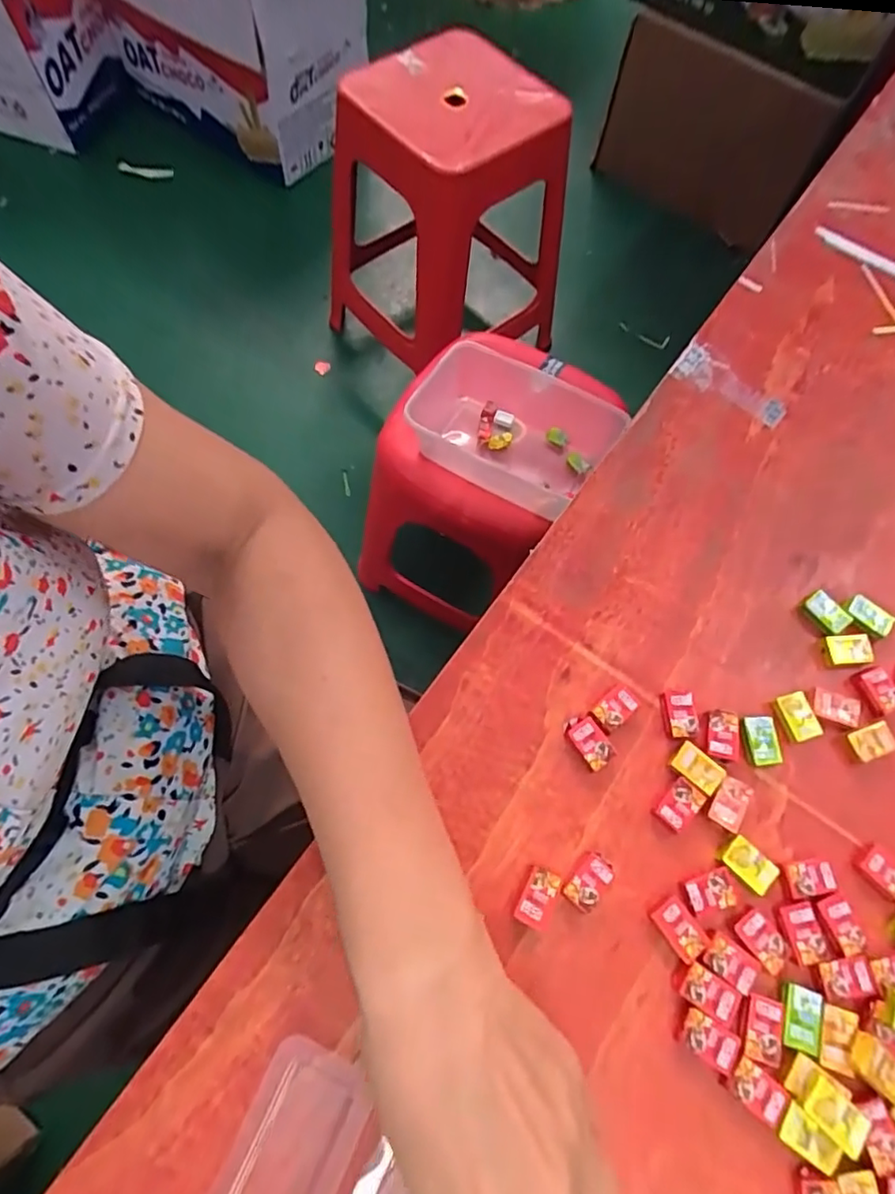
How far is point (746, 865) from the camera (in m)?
0.296
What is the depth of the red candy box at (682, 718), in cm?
32.7
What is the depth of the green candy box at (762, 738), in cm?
32.1
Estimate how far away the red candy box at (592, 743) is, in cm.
31.9
